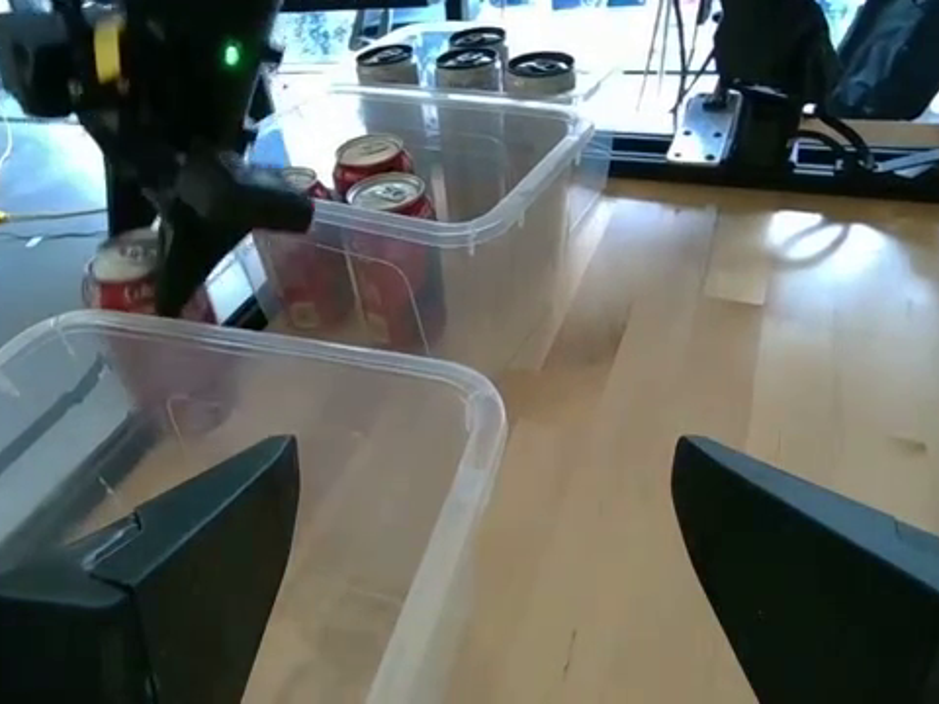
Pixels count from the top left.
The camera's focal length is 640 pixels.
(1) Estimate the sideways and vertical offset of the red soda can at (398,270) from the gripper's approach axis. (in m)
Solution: Left: 0.021 m, down: 0.027 m
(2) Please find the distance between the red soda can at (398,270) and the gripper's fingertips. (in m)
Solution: Around 0.290 m
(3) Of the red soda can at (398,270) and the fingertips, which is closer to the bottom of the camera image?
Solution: The fingertips
